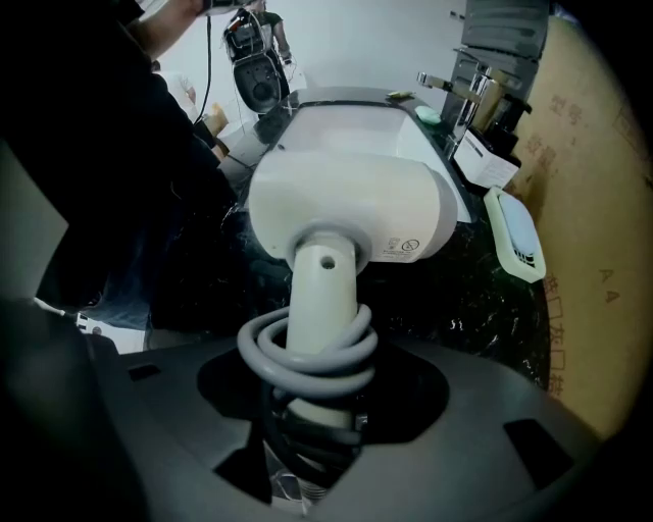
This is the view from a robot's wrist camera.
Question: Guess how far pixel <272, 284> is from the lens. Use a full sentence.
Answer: The z-distance from the camera to pixel <272, 284> is 0.120m.

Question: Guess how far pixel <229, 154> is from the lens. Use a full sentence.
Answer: The z-distance from the camera to pixel <229, 154> is 0.221m.

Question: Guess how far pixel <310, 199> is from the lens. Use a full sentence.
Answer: The z-distance from the camera to pixel <310, 199> is 0.087m.

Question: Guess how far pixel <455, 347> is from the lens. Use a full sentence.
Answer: The z-distance from the camera to pixel <455, 347> is 0.084m.

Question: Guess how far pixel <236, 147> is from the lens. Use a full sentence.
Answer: The z-distance from the camera to pixel <236, 147> is 0.230m.

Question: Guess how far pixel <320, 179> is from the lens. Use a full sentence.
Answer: The z-distance from the camera to pixel <320, 179> is 0.083m.

